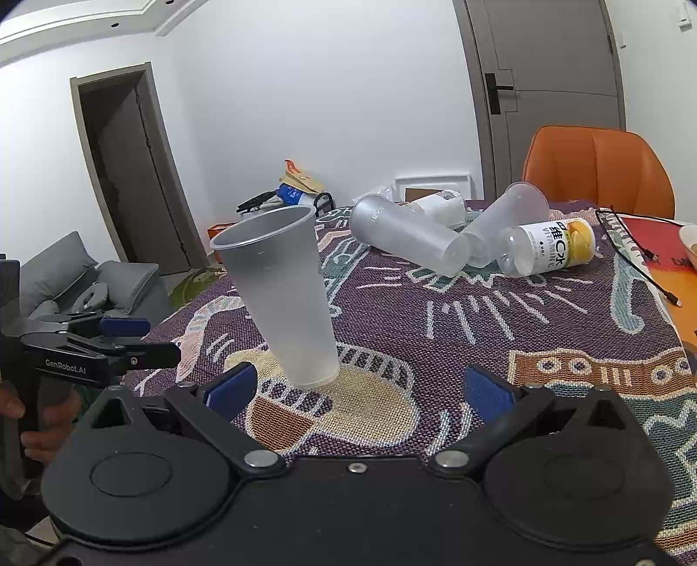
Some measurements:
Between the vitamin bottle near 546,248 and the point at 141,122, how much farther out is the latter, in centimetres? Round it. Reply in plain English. Along the optical axis, the point at 141,122 is offset behind the vitamin bottle near 546,248 by 178 centimetres.
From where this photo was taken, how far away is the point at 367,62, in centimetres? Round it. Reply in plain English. Relative to the camera, the point at 367,62 sits at a depth of 153 centimetres.
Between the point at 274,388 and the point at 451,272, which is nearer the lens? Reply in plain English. Out of the point at 451,272 and the point at 274,388, closest to the camera is the point at 274,388.
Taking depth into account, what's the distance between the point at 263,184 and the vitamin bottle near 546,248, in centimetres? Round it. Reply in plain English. Going straight from the point at 263,184 to the vitamin bottle near 546,248 covers 224 centimetres.
